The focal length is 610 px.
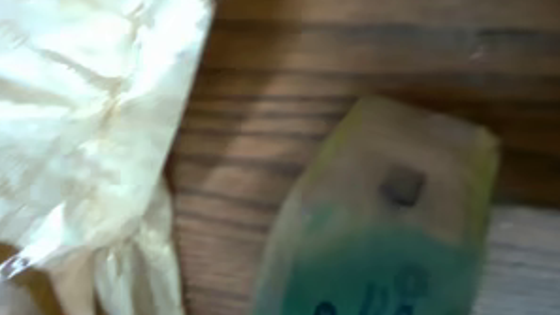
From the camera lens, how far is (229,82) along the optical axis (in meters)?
0.133

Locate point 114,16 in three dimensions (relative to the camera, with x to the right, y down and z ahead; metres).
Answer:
(-0.025, -0.021, 0.091)

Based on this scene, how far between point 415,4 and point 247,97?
0.041m

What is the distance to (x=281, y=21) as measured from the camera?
0.123 meters

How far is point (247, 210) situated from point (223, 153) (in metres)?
0.014

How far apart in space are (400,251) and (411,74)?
0.145 feet

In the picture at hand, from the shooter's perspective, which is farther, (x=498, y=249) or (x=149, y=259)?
(x=149, y=259)

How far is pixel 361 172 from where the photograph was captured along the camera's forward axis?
0.301ft

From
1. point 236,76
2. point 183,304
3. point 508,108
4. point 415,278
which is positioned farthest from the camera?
point 183,304

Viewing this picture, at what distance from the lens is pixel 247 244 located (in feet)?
0.473

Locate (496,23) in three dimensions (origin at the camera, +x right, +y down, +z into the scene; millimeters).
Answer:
(39, -24, 106)

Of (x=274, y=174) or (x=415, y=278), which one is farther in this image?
(x=274, y=174)

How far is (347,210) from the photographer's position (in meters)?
0.086

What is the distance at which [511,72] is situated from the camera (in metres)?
0.108

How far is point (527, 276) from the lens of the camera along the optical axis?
0.118m

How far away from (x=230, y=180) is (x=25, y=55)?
0.059 meters

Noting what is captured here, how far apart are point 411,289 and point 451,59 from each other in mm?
48

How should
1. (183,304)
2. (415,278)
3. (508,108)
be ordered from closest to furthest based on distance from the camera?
(415,278) → (508,108) → (183,304)

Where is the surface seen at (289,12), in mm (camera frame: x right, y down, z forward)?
(2, -29, 122)

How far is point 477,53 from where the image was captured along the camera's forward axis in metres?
0.109

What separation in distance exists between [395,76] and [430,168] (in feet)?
0.096

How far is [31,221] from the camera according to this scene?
10.6 cm

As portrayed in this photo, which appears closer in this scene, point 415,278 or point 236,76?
point 415,278
